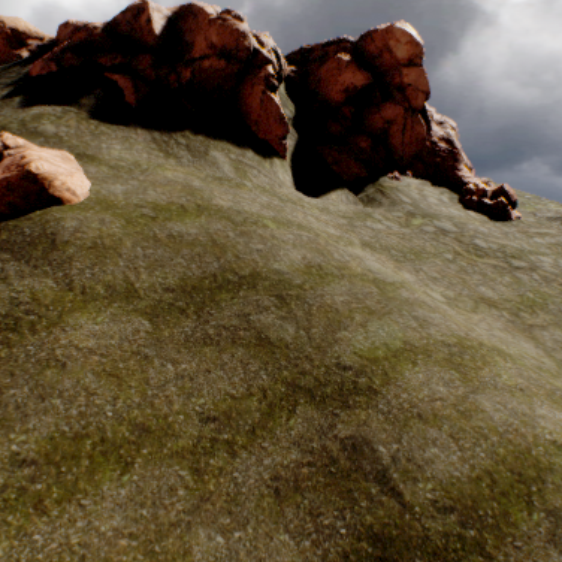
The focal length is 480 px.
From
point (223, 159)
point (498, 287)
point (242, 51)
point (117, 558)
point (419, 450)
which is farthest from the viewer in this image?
point (242, 51)

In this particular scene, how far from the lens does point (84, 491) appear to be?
7347mm

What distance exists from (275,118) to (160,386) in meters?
15.3

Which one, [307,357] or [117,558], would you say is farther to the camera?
[307,357]

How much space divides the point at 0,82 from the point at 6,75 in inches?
59.1

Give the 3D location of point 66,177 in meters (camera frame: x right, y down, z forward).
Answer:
(-5.71, -2.77, 12.80)

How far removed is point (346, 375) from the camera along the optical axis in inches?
389

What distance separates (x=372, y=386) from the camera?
31.8 feet

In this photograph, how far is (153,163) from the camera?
1627cm

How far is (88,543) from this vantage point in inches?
267

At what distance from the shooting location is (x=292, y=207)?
17.6m

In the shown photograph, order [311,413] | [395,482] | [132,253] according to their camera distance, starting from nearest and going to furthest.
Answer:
[395,482] < [311,413] < [132,253]

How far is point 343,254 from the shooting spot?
47.0 ft

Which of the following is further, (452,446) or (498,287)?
(498,287)

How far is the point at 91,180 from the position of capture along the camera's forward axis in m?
14.0

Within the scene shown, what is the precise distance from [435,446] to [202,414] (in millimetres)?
4305

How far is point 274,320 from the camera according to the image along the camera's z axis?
10969mm

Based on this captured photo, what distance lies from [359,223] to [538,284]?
726 cm

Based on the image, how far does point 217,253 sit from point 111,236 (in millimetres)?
2624

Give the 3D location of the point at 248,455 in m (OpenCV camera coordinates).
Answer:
(-0.56, 3.06, 8.36)

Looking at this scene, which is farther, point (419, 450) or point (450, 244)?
point (450, 244)

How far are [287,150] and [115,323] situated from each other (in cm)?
1396

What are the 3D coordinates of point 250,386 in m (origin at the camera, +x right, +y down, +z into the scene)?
(-0.61, 2.10, 9.51)
